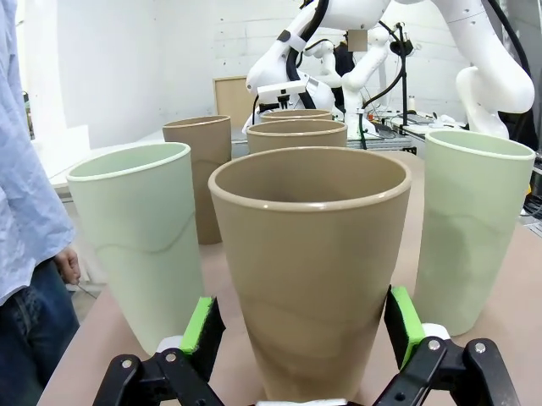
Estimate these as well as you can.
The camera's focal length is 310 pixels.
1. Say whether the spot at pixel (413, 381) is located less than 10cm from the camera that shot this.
Yes
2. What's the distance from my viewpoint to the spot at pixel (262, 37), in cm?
235.4cm
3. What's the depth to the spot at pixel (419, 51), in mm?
2328mm
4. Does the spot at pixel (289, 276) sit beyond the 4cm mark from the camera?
Yes
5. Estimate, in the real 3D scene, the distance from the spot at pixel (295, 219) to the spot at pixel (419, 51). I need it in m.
3.028m
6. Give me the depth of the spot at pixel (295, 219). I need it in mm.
97mm
